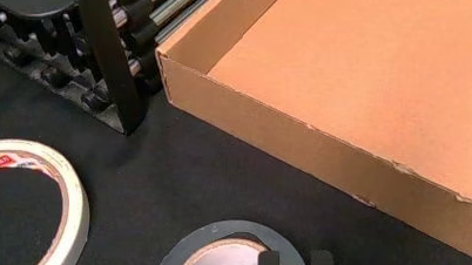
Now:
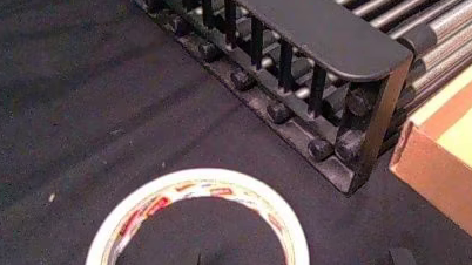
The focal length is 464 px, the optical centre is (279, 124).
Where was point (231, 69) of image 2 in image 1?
[4, 48]
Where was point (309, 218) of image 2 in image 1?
[90, 164]
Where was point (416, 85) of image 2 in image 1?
[155, 17]
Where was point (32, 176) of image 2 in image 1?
out of view
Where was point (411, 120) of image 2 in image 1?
[158, 50]
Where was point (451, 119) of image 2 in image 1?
[218, 45]
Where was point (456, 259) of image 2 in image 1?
[228, 164]
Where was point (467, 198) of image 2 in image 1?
[222, 107]
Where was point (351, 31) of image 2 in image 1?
out of view
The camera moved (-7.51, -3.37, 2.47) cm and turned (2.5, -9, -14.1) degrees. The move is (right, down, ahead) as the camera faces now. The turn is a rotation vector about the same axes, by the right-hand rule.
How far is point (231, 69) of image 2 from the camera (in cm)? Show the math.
Same point in image 1: (4, 48)
Lens distortion: small
With the camera's turn undone = (4, 48) rotated by (-2.5, 9, 14.1) degrees = (118, 22)
Parallax in x = 118 - 231 = -113 px
Pixels from centre = 118 - 279 = -161 px
Depth = (focal length * move right - pixels from centre * move ahead) / parallax = (464 * (-7.51) - (-161) * 2.47) / (-113) = (-3484.64 - (-397.67)) / (-113) = -3086.97 / (-113) = 27.3 cm
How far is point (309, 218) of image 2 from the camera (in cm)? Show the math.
Same point in image 1: (90, 164)
Lens distortion: small
With the camera's turn undone = (90, 164) rotated by (-2.5, 9, 14.1) degrees = (163, 145)
Parallax in x = 163 - 309 = -146 px
Pixels from centre = 163 - 279 = -116 px
Depth = (focal length * move right - pixels from centre * move ahead) / parallax = (464 * (-7.51) - (-116) * 2.47) / (-146) = (-3484.64 - (-286.52)) / (-146) = -3198.12 / (-146) = 21.9 cm
